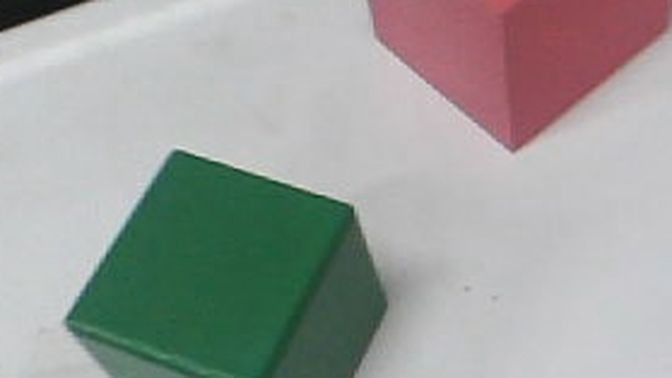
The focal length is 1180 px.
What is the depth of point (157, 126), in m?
0.344
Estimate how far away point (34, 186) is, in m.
0.339
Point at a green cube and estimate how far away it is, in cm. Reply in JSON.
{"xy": [232, 306], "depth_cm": 25.2}
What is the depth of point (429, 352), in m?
0.295
